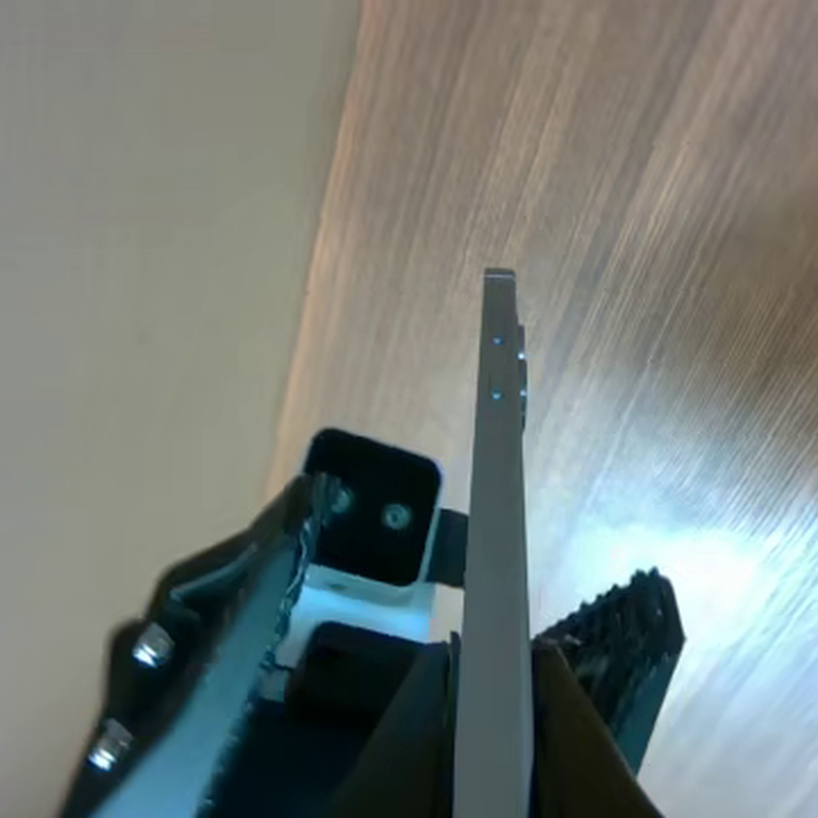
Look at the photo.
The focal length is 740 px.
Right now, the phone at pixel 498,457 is 32 millimeters from the gripper tips.
